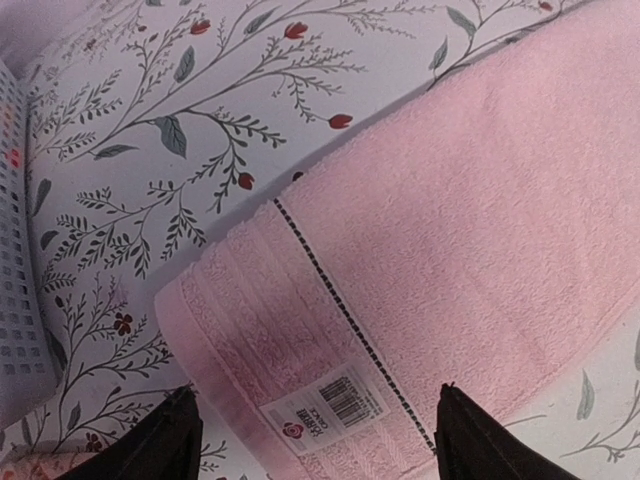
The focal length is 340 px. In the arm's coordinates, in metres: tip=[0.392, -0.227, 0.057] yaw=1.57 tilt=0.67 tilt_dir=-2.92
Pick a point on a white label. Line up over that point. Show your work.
White label: at (341, 404)
Going straight down, the gripper lands at: (335, 379)
Gap right in the image ~ 0.003 m
Gap up in the image ~ -0.012 m
Image right, in the arm's axes = (cos(yaw), sin(yaw)) = (cos(1.57), sin(1.57)) = (0.001, 1.000)
Image up, in the arm's axes = (-sin(yaw), cos(yaw)) = (-1.000, 0.001)
Move = gap right * image right + gap up * image up = 0.003 * (0.001, 1.000) + (-0.012) * (-1.000, 0.001) = (0.012, 0.003) m
New position = tip + move = (0.392, -0.227) + (0.012, 0.003) = (0.404, -0.224) m
Distance to move = sqrt(0.012**2 + 0.003**2) = 0.012 m
Already lined up (within 0.02 m)? 0.012 < 0.02, so yes
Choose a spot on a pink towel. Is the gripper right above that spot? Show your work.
Pink towel: at (461, 245)
Going straight down, the gripper lands at: (335, 379)
Gap right in the image ~ 0.056 m
Gap up in the image ~ 0.056 m
Image right, in the arm's axes = (cos(yaw), sin(yaw)) = (cos(1.57), sin(1.57)) = (0.001, 1.000)
Image up, in the arm's axes = (-sin(yaw), cos(yaw)) = (-1.000, 0.001)
Move = gap right * image right + gap up * image up = 0.056 * (0.001, 1.000) + 0.056 * (-1.000, 0.001) = (-0.056, 0.056) m
New position = tip + move = (0.392, -0.227) + (-0.056, 0.056) = (0.336, -0.171) m
Distance to move = sqrt((-0.056)**2 + 0.056**2) = 0.079 m
Lined up (within 0.02 m)? 0.079 >= 0.02, so no
